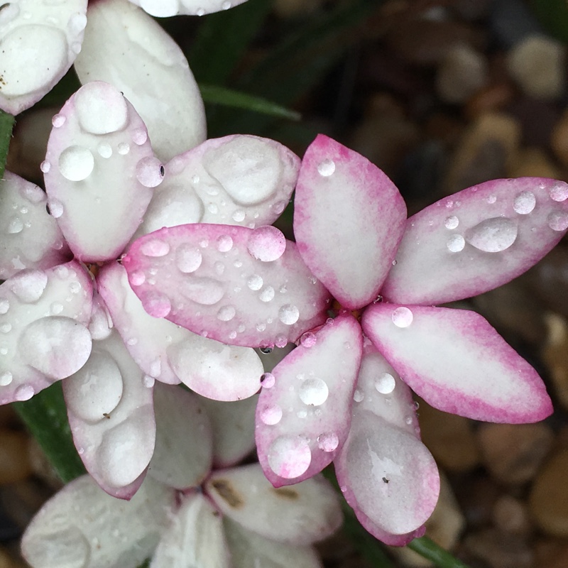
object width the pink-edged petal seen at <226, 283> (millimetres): 8
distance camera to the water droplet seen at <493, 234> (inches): 3
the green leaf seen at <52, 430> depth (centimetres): 8
